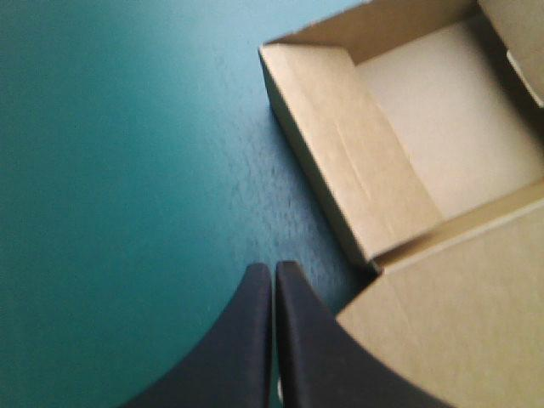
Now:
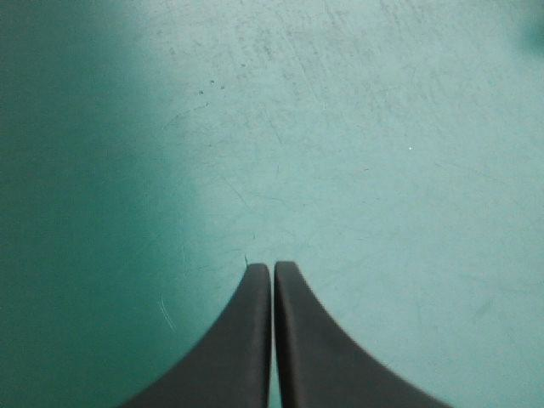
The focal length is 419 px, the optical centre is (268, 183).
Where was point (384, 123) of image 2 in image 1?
hidden
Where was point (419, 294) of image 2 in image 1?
out of view
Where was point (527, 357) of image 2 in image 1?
out of view
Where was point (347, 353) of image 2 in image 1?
on the gripper
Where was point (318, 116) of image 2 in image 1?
hidden
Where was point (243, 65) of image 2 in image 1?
hidden
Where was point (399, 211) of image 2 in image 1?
out of view
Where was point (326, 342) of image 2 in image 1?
on the gripper
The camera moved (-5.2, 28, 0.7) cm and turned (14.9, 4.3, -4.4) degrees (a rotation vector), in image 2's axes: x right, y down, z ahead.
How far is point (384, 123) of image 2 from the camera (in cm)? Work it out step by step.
Same point in image 1: hidden, so can't triangulate
Estimated depth: about 29.5 cm
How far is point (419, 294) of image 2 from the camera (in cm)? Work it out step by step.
Same point in image 1: out of view, so can't triangulate
Estimated depth: about 24.3 cm
